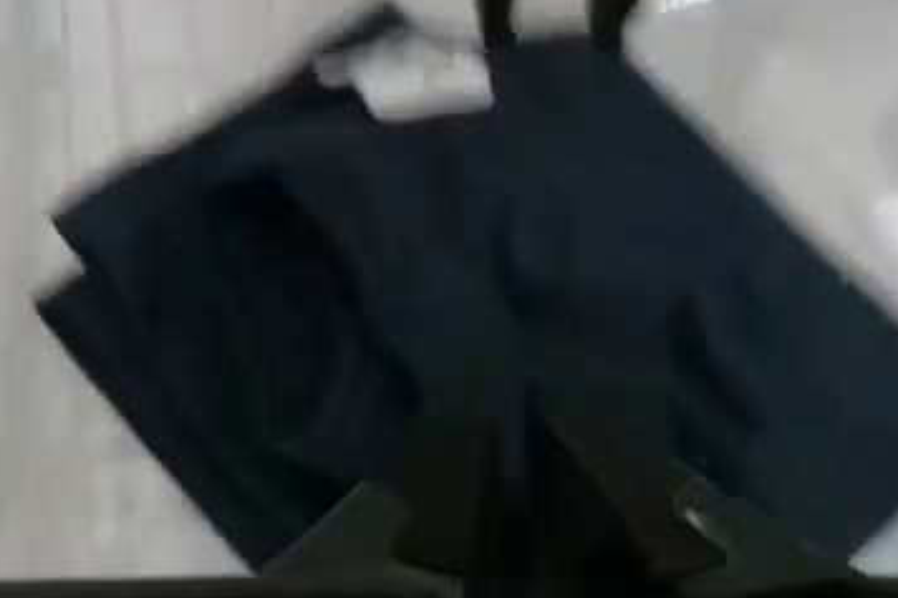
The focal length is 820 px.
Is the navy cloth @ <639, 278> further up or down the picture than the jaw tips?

up

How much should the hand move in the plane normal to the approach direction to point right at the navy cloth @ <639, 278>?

right: 5.0 cm, down: 2.7 cm

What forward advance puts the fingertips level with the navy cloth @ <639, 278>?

~12.5 cm

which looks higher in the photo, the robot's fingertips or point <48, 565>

the robot's fingertips

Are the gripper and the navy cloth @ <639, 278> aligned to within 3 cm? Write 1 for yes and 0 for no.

0

